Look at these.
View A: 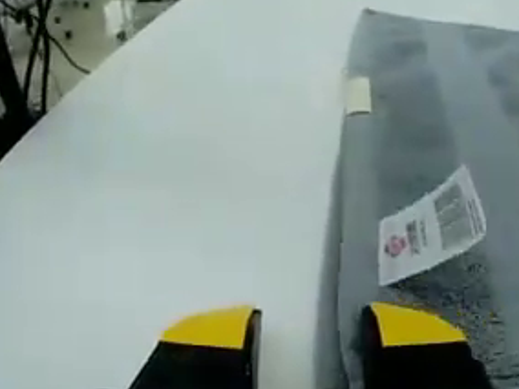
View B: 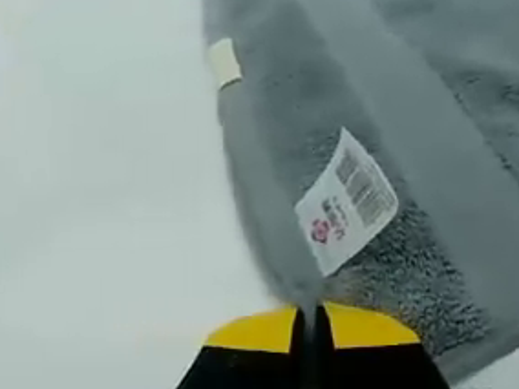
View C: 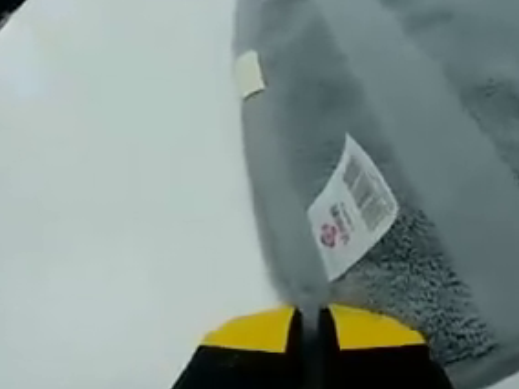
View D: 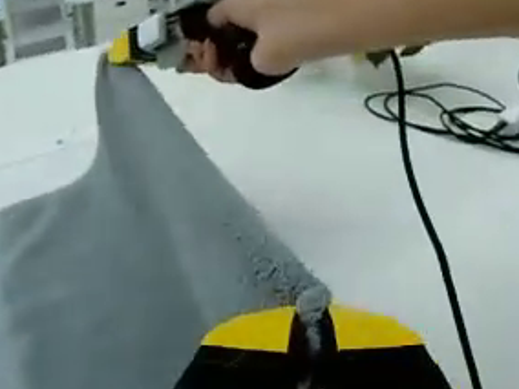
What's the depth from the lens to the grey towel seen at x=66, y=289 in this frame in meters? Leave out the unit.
0.283
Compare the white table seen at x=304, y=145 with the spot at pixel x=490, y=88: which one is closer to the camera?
white table seen at x=304, y=145
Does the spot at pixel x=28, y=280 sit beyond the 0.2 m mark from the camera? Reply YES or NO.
YES.
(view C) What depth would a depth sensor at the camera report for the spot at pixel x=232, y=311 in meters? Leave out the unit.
0.146
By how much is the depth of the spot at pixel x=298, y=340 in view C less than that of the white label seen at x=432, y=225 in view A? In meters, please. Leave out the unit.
0.034
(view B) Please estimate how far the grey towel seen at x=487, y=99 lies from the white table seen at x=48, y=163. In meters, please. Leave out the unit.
0.245
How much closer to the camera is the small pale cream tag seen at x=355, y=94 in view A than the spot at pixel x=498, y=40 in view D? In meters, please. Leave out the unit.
0.989
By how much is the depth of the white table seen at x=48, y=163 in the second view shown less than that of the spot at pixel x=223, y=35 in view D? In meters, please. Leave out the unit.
0.041
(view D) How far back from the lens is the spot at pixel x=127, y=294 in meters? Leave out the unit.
0.283
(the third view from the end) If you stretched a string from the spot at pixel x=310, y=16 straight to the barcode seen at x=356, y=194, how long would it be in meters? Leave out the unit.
0.132
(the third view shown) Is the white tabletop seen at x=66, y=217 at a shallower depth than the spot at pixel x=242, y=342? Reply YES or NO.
NO.
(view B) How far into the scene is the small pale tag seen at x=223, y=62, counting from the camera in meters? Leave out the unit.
0.217
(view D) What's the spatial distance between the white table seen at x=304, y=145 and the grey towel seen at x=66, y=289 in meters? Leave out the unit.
0.331
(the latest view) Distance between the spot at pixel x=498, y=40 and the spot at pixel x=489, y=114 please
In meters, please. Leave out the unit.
0.950
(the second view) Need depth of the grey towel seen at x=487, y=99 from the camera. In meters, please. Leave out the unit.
0.146
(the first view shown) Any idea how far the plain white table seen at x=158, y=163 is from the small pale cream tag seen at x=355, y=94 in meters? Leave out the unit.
0.129
